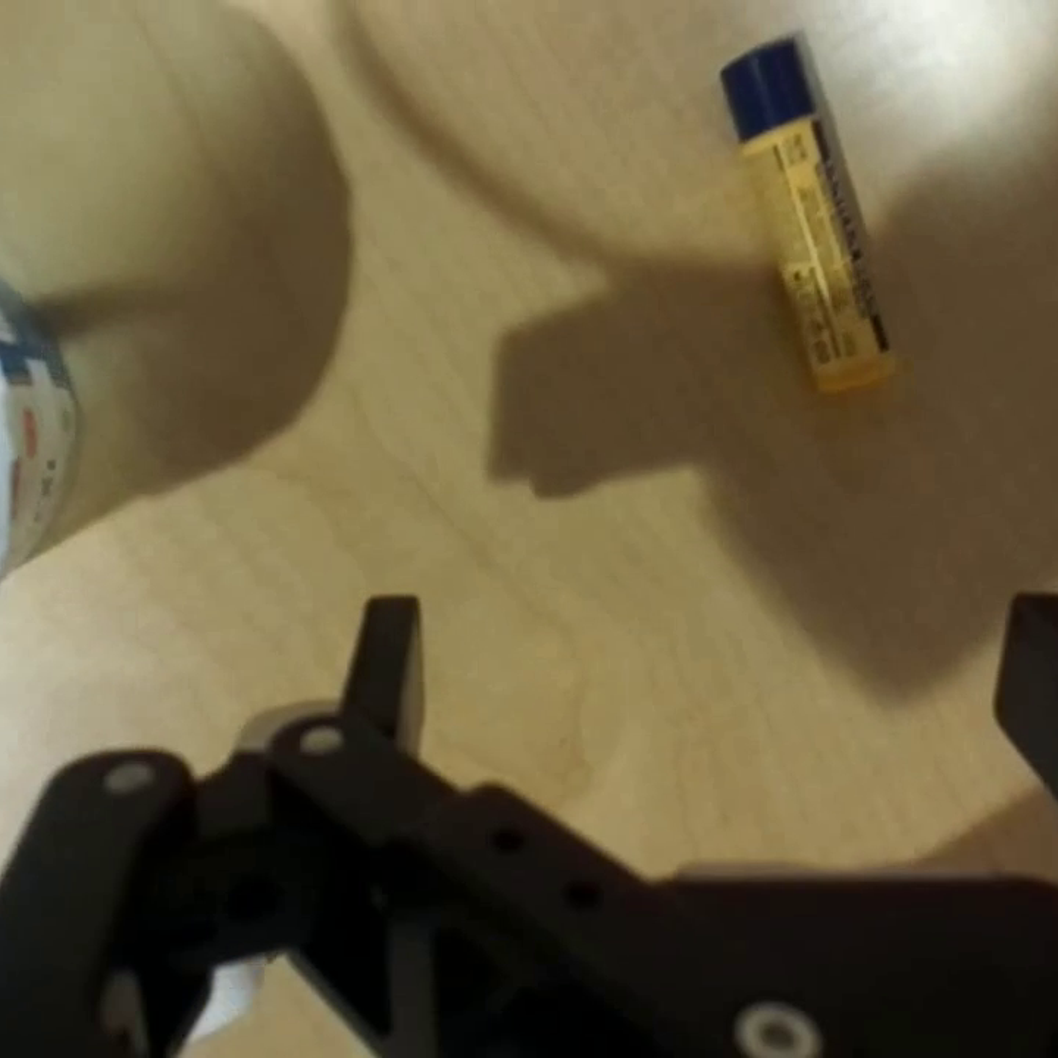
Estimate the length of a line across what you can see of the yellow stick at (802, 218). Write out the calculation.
Physical span ~ 1.8 cm
Opposite edges: (768, 229), (856, 201)
Apparent span = sqrt((856 - 768)**2 + (229 - 201)**2) = 92 px
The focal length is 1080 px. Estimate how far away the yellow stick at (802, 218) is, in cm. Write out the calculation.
Depth = focal length * physical span / apparent span = 1080 * 1.8 / 92 = 21.1 cm
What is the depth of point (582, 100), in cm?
21.5
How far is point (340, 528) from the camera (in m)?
0.220
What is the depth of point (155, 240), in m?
0.207
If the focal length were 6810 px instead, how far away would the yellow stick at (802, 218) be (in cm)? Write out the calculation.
Depth = focal length * physical span / apparent span = 6810 * 1.8 / 92 = 133.2 cm
